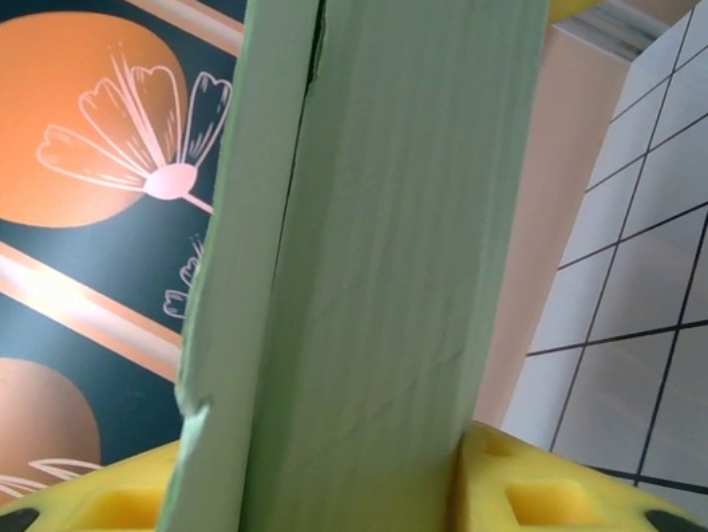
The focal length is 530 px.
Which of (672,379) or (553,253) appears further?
(553,253)

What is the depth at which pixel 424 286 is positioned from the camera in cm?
8.0

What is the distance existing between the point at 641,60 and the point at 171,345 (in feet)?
2.034

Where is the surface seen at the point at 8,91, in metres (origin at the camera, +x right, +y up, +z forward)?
(-0.374, 0.188, 0.548)

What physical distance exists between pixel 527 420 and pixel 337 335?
1.458ft

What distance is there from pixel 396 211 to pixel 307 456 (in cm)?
3.7

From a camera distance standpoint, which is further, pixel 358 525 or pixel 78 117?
pixel 78 117

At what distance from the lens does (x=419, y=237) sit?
0.080 m

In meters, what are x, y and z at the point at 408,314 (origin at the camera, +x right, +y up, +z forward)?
(0.008, -0.007, 0.078)

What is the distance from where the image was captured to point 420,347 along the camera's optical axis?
0.079 m

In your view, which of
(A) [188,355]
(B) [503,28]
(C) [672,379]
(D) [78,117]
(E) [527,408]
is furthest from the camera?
(D) [78,117]

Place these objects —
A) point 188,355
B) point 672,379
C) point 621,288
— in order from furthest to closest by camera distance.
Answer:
point 621,288 → point 672,379 → point 188,355

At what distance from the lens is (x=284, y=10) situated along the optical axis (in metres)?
0.073

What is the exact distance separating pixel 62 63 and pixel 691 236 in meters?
0.625

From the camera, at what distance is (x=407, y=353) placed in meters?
0.078

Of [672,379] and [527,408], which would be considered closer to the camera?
[672,379]

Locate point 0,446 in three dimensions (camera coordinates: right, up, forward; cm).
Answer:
(-32.4, -16.6, 46.6)

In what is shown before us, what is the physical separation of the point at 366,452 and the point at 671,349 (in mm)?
340

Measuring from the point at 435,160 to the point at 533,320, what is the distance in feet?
1.697

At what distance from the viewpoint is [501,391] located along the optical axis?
54.3cm

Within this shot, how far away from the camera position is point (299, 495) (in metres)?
0.071

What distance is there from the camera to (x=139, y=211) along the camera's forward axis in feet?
1.777

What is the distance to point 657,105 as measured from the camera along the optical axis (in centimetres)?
53.4
